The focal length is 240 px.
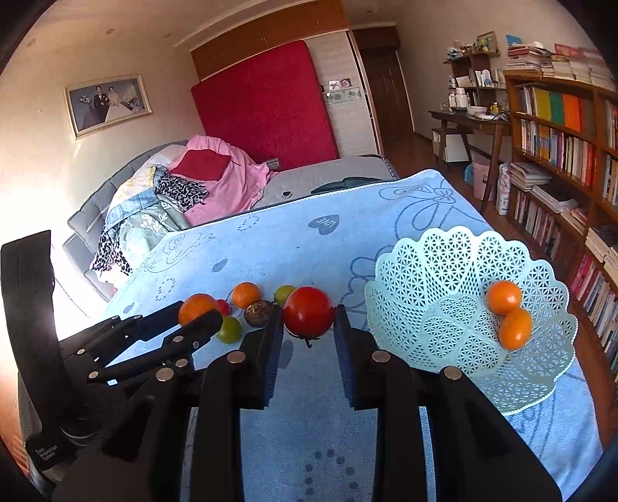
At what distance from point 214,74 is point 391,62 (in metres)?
3.75

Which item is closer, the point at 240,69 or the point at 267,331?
the point at 267,331

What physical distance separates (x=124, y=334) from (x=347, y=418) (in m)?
0.20

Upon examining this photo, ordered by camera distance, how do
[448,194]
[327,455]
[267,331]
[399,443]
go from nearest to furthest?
[399,443]
[267,331]
[327,455]
[448,194]

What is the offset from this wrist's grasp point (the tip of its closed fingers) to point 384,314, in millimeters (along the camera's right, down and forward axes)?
(69, 17, 69)

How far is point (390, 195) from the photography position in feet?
1.54

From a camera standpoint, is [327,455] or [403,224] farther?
[403,224]

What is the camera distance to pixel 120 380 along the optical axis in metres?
0.08

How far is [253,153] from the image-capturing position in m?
3.02

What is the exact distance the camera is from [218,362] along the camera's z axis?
73 millimetres

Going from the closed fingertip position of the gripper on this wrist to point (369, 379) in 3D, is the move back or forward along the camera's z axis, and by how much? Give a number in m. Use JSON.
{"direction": "back", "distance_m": 0.059}

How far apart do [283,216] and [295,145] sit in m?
2.68

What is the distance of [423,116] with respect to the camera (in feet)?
11.37

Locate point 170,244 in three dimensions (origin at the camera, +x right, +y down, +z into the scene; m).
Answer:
(-0.387, -0.026, 0.602)

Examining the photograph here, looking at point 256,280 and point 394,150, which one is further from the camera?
point 394,150

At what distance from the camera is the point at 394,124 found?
14.502 feet

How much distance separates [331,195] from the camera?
0.57 meters

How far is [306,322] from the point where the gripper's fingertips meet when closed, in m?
0.02

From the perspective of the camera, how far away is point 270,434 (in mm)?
171

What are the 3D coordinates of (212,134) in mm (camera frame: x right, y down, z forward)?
(-1375, -1742, 2980)

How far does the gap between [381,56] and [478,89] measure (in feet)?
12.19

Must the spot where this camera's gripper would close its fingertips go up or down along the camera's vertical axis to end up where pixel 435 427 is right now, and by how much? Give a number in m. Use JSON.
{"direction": "down", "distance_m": 0.020}

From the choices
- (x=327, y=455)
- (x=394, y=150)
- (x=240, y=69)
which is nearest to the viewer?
(x=327, y=455)

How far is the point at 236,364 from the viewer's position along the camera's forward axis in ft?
0.24

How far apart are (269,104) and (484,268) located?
10.399 ft

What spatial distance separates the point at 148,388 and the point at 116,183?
84.80 inches

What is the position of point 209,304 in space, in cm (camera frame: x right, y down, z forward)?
(-7.7, 4.0, 17.6)
